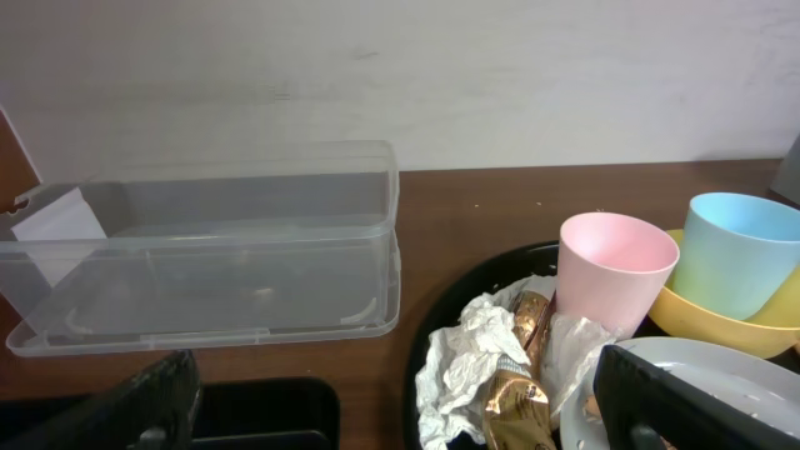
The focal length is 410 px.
Determine which is closer to the fingertips between the blue cup at (744, 251) and the crumpled napkin at (469, 364).
The crumpled napkin
right of the claw: the yellow bowl at (725, 330)?
Yes
Determine the axial distance between the fingertips and the yellow bowl at (725, 330). In millimetres, please. A rough figure will do.
About 152 mm
